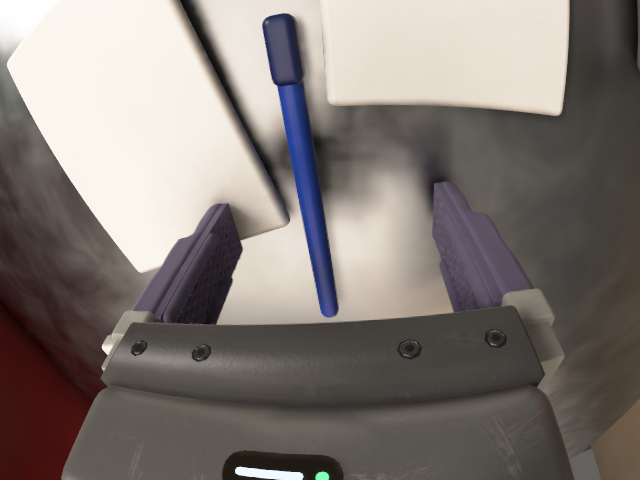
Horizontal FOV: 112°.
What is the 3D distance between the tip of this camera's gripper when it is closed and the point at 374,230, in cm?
2.6

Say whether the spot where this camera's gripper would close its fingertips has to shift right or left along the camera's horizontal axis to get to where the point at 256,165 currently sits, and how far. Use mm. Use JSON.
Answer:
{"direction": "left", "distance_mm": 34}

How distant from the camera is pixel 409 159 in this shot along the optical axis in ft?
0.47

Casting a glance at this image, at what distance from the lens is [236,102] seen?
13.4cm

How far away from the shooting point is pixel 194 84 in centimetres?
11.8

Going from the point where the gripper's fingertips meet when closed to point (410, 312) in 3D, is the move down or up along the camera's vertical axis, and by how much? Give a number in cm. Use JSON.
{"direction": "down", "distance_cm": 5.6}

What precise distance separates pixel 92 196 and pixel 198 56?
0.334 feet

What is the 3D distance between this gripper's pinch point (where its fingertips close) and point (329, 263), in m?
0.03

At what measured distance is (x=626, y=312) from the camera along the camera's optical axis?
0.627ft

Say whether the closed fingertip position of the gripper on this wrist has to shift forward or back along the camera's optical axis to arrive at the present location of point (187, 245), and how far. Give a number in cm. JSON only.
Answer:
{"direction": "back", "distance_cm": 3.1}

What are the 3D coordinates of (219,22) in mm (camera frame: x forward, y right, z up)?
(113, -42, 92)

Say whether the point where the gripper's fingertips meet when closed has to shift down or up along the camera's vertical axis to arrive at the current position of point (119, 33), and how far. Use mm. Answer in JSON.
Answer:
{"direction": "up", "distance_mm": 77}

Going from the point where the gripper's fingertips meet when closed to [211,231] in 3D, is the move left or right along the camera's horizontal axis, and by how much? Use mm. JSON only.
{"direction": "left", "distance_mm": 51}

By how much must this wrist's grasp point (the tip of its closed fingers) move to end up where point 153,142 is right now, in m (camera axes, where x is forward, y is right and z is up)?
(-0.019, -0.083, 0.035)

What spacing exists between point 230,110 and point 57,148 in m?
0.11

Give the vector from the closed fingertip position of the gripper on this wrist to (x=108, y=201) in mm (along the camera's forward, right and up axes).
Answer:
(1, -122, 11)

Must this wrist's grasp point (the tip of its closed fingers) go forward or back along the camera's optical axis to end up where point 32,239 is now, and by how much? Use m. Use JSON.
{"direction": "forward", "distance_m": 0.038}

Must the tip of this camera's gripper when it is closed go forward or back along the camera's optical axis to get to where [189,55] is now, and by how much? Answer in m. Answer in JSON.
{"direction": "back", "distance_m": 0.043}

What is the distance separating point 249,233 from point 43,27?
0.511 ft

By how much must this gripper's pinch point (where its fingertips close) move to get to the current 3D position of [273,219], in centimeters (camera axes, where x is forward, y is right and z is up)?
(0.4, -2.8, -0.1)
